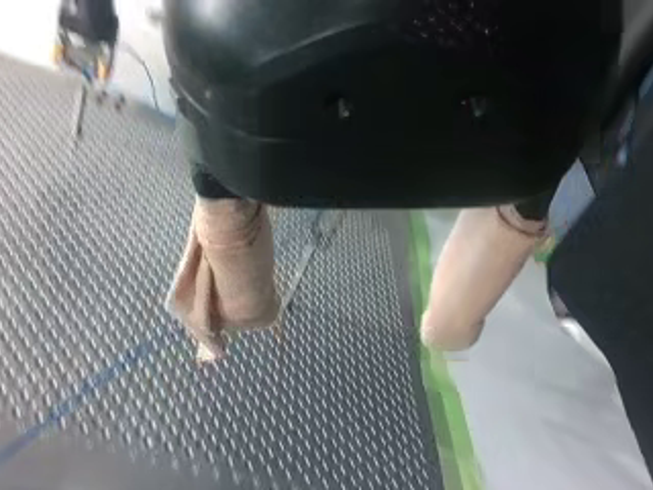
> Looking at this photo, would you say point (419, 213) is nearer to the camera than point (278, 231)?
no
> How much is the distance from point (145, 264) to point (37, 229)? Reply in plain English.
The distance from point (145, 264) to point (37, 229) is 13.2 centimeters.
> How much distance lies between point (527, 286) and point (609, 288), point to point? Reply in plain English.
distance from point (527, 286) to point (609, 288) is roughly 13.7 centimeters
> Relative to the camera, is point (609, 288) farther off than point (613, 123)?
no
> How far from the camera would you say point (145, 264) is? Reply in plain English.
From the viewpoint of this photo, point (145, 264) is 77.3 centimeters away.
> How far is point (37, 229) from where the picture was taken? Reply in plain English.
Point (37, 229) has a depth from the camera of 74.8 centimeters.
